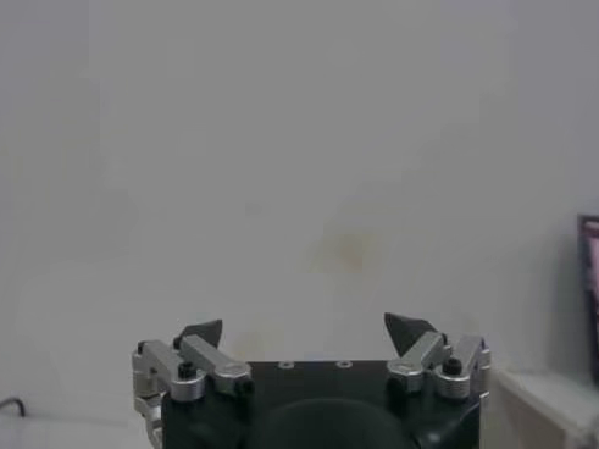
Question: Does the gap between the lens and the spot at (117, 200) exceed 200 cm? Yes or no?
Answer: no

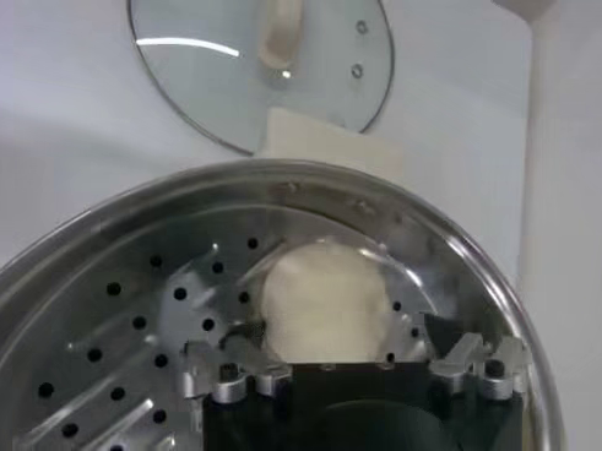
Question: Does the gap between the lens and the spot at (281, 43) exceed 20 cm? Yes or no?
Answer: yes

